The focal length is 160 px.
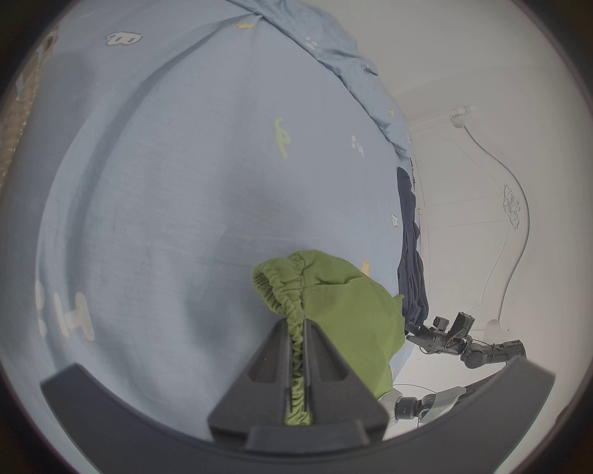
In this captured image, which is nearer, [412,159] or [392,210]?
[392,210]

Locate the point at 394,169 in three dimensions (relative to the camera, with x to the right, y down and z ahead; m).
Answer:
(0.334, -0.232, 0.472)

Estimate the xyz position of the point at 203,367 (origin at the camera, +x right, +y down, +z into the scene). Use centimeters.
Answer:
(-6.6, 9.2, 8.4)

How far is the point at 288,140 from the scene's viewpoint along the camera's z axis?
159 mm

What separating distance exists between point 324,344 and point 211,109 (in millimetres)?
183

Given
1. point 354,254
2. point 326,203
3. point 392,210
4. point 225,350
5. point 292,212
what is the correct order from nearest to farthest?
point 225,350 → point 292,212 → point 326,203 → point 354,254 → point 392,210

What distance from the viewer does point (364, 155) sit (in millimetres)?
301

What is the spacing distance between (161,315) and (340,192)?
0.755 feet

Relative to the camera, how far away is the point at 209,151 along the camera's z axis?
10.3cm

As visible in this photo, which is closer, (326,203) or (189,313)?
(189,313)

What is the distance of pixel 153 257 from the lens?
0.246ft

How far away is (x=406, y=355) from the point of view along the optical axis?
0.511 meters

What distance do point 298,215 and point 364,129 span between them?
1.165ft

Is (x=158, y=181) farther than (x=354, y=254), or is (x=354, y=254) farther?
(x=354, y=254)

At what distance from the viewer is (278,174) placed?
14.6cm

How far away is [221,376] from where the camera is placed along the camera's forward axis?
0.297 ft

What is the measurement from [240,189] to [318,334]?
112 mm

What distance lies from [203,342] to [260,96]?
0.232 meters

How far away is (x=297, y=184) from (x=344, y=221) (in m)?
0.091

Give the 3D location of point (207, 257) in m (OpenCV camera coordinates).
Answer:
(-0.059, 0.013, 0.098)

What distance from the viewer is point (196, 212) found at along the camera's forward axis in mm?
96

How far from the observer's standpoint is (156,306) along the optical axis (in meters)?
0.072

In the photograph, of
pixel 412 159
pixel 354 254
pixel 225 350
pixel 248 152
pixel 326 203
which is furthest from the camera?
pixel 412 159
